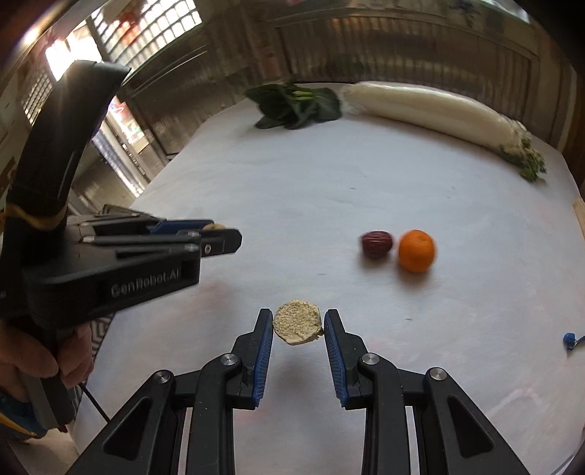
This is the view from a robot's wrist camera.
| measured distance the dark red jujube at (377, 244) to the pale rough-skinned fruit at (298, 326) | 9 cm |
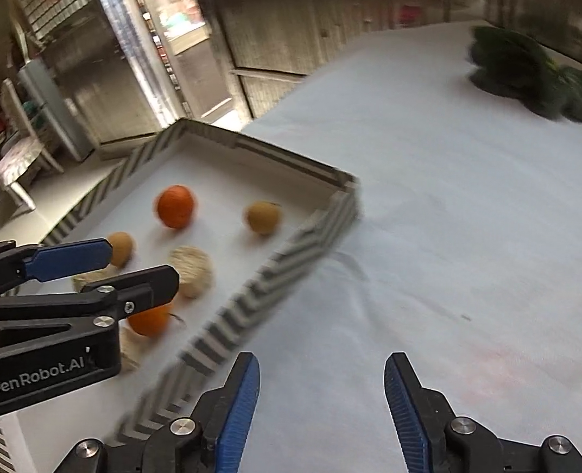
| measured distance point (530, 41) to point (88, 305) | 43 cm |
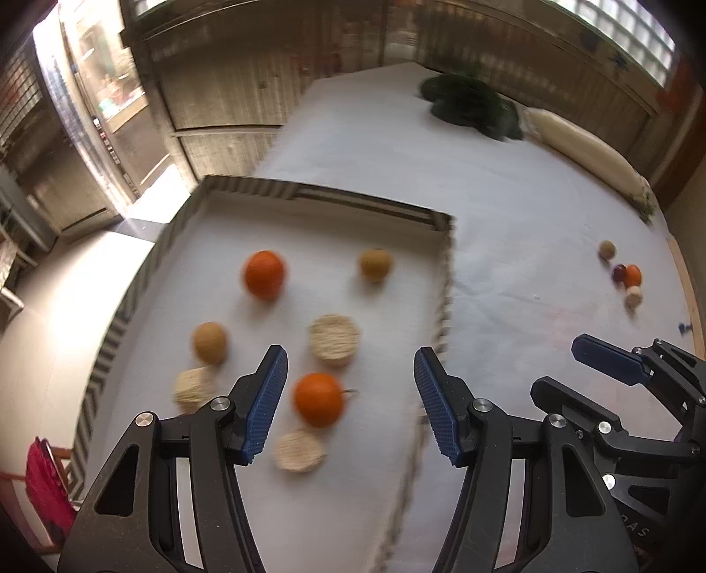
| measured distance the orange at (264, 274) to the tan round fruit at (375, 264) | 7 cm |
